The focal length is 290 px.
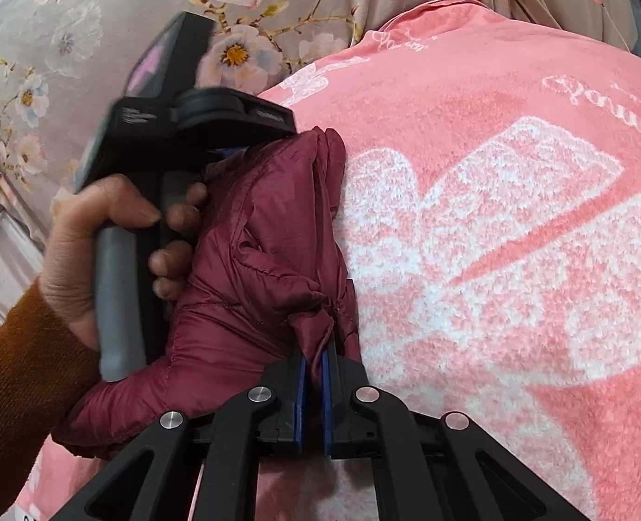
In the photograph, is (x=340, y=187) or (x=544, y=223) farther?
(x=340, y=187)

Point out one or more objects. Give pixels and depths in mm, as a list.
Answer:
- pink blanket (481, 111): 183 mm
- maroon puffer jacket (245, 245): 131 mm

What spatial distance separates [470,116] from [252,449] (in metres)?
0.246

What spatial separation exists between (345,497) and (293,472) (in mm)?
26

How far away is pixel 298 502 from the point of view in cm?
8.6

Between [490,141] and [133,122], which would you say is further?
[490,141]

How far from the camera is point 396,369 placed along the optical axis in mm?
108

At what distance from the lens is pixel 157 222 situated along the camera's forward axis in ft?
0.429

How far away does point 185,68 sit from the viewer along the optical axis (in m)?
0.118

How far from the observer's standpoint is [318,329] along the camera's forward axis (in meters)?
0.111

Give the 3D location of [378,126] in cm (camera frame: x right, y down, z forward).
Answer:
(5.3, -12.3, 24.0)

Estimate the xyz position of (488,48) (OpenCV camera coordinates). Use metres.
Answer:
(0.251, -0.321, 0.285)

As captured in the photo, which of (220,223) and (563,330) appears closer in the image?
(563,330)

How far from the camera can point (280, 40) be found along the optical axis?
0.575 m

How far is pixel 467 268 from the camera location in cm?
11.8

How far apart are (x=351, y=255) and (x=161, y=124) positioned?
11.9 cm

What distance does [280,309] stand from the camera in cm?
11.7

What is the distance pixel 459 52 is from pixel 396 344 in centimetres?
43.8
